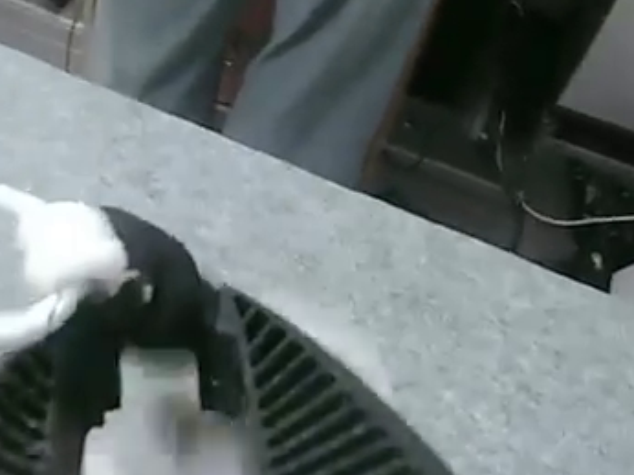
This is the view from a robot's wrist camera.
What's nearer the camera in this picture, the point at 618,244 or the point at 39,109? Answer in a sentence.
The point at 39,109 is closer to the camera.
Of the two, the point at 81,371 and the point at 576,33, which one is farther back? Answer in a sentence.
The point at 576,33 sits farther back.
